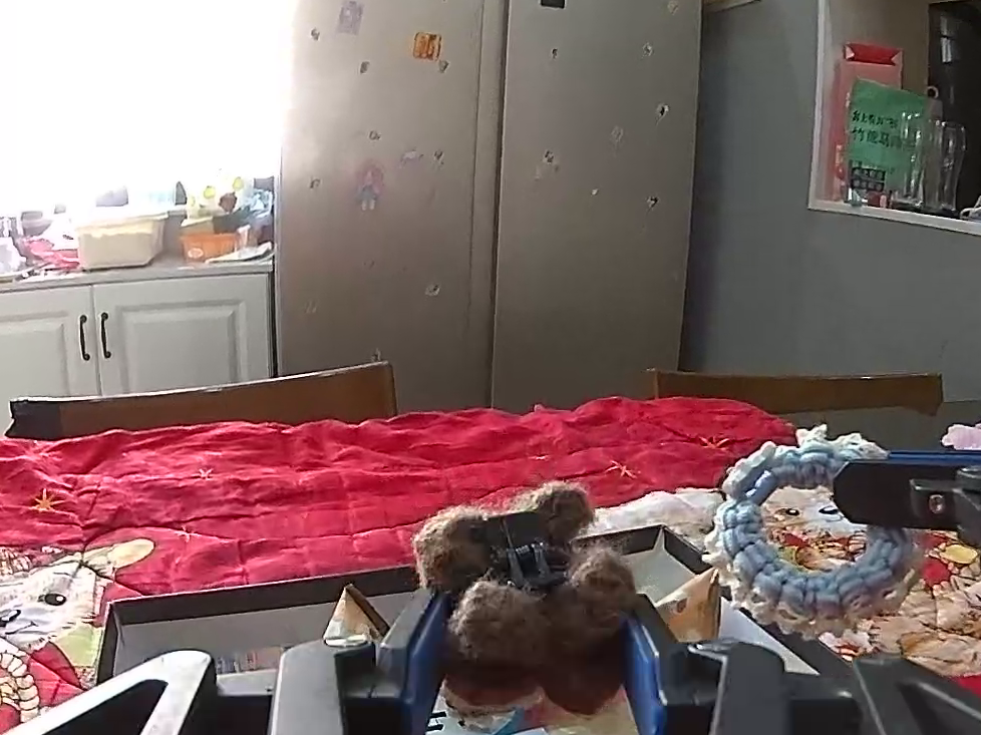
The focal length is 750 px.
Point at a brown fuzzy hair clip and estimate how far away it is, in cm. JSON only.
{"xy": [552, 635], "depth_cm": 13.6}
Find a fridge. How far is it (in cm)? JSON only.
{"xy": [491, 132], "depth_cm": 144.5}
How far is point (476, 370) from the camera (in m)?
1.585
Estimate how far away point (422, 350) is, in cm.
153.7
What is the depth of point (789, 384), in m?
0.959
